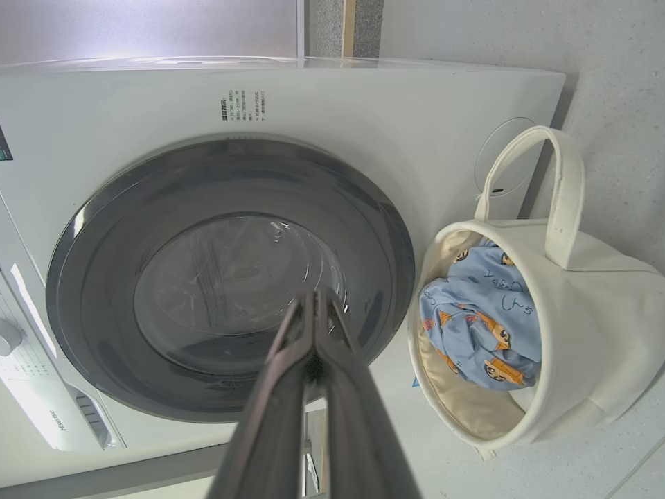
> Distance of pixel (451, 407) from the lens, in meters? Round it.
Estimated at 0.47 m.
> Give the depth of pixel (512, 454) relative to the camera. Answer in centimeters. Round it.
Somewhere near 63 cm.
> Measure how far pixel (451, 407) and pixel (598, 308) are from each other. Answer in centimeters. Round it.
Best guess: 23 cm.
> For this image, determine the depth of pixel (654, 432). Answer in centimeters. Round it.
About 40 cm from the camera.
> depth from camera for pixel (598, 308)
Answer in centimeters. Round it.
About 33 cm.
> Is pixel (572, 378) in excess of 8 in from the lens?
yes
